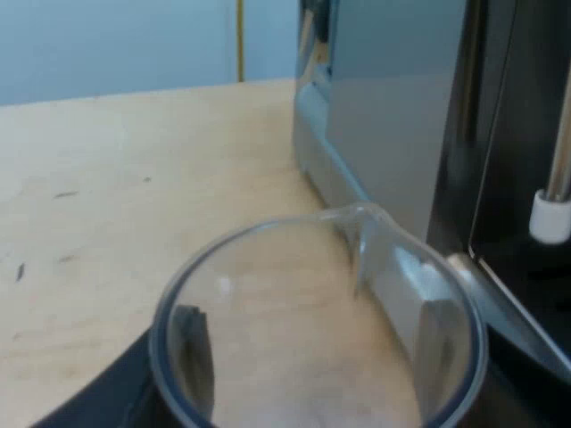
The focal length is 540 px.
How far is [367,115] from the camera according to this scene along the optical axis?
242mm

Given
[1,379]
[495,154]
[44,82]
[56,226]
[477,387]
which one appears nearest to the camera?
[477,387]

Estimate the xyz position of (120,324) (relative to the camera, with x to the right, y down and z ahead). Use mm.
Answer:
(-81, 45, 255)

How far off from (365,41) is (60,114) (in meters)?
0.277

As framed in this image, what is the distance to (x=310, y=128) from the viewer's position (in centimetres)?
31.2

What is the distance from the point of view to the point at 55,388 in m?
0.227

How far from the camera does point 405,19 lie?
199 millimetres

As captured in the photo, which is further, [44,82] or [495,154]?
[44,82]

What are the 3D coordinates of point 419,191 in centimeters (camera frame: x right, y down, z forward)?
(4.8, -1.4, 20.6)

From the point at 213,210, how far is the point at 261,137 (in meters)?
0.094

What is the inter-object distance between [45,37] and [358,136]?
648 mm

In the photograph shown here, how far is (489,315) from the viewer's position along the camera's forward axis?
0.192m

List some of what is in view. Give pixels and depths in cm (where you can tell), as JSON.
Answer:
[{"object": "clear measuring glass", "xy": [294, 303]}, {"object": "espresso machine", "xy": [392, 117], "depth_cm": 21.9}]

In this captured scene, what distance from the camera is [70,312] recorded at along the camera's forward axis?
0.260 metres

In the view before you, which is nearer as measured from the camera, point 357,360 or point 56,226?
point 357,360

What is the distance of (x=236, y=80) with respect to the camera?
0.854 m

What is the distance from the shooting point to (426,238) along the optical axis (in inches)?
8.20

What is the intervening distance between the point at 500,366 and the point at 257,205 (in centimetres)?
25.2
